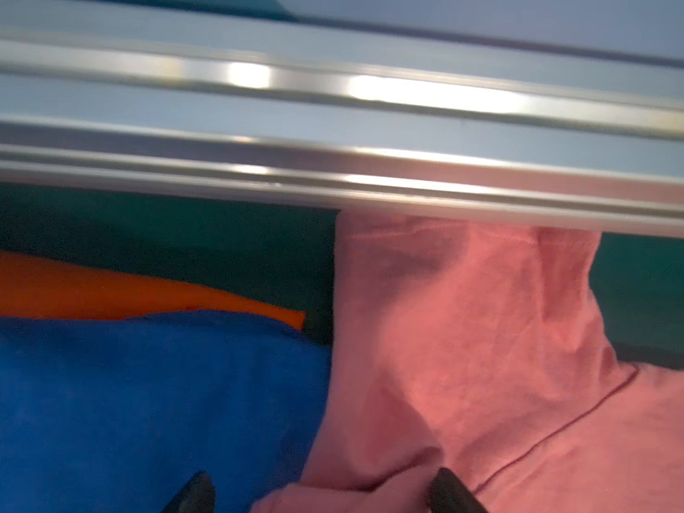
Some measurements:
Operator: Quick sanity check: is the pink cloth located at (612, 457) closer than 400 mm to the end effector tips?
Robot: Yes
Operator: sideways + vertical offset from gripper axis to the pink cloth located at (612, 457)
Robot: Right: 146 mm, down: 51 mm
